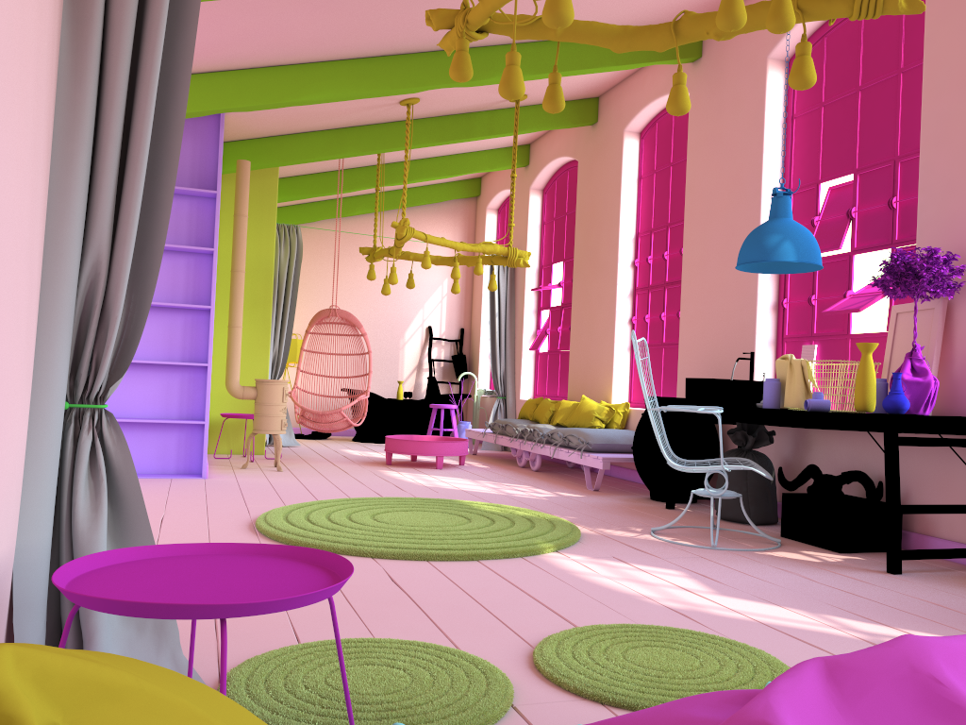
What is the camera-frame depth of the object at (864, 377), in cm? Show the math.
Edge pixels: (867, 342), (865, 412)
Real size across the view ≈ 39.0 cm
Size in the image = √((867 - 865)² + (412 - 342)²) = 70 px
Focal length ≈ 840 px
Distance from the camera = focal length · real size / size in the image = 840 · 39.0 / 70 = 468.0 cm
